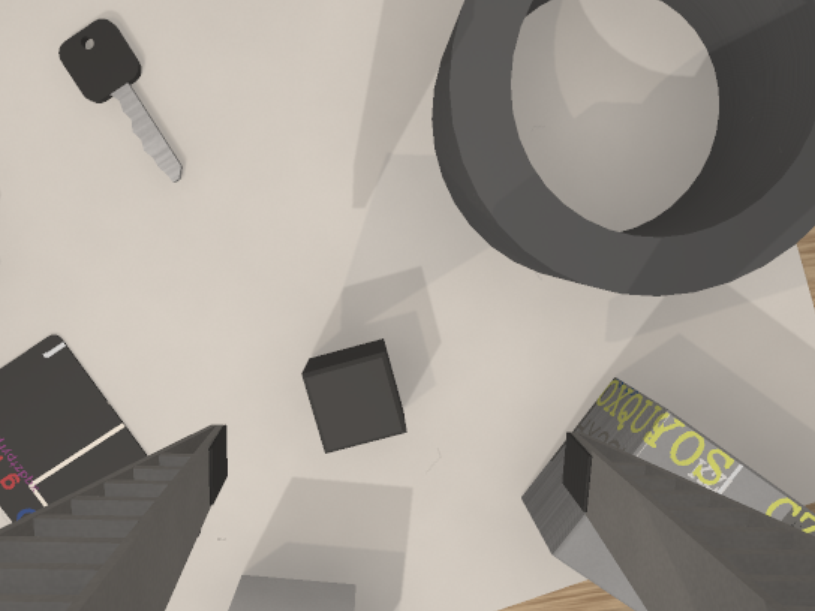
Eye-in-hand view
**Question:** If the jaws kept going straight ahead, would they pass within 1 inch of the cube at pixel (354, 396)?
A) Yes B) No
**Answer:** A

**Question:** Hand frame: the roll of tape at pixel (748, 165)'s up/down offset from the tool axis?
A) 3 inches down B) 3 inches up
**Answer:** B

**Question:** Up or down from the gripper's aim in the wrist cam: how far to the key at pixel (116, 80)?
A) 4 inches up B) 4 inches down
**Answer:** A

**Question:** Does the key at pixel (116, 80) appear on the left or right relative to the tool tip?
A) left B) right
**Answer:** A

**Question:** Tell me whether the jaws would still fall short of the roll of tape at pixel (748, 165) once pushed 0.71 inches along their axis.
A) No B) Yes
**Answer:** B

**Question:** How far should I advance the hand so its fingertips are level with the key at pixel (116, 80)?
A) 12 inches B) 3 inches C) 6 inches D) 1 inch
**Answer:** B

